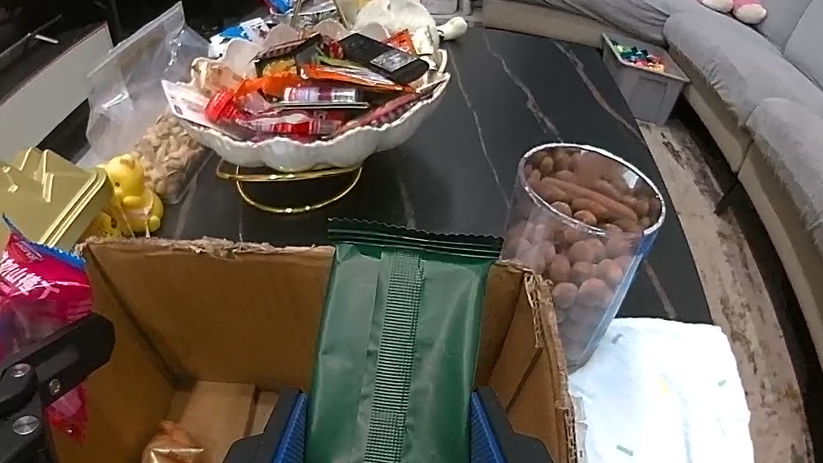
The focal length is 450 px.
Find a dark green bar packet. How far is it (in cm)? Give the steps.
Location: (386, 456)
Opposite edges: (312, 374), (470, 393)
Size in pixels = √((470 - 312)² + (393 - 374)²) = 159 px
Real size ≈ 4.2 cm
Distance from the camera = focal length × real size / size in pixels = 450 × 4.2 / 159 = 11.9 cm
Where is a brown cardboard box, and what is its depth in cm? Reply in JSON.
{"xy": [216, 323], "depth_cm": 24.4}
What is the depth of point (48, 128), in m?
1.072
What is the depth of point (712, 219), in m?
1.026
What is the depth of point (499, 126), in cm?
54.8
